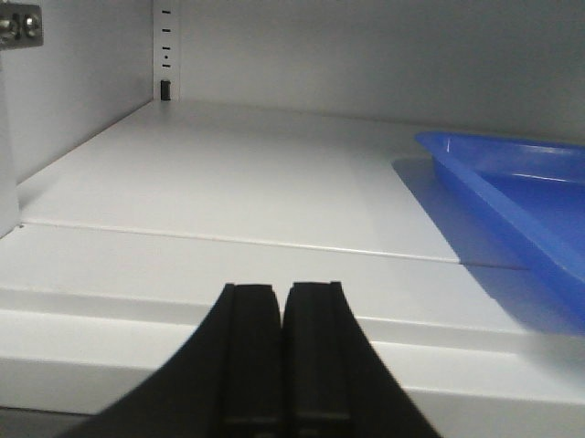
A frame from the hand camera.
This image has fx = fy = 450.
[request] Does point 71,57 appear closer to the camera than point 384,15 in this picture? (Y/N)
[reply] Y.
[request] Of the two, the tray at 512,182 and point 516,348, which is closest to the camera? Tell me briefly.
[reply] Closer: point 516,348
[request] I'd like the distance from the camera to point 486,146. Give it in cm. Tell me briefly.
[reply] Depth: 36.6 centimetres.
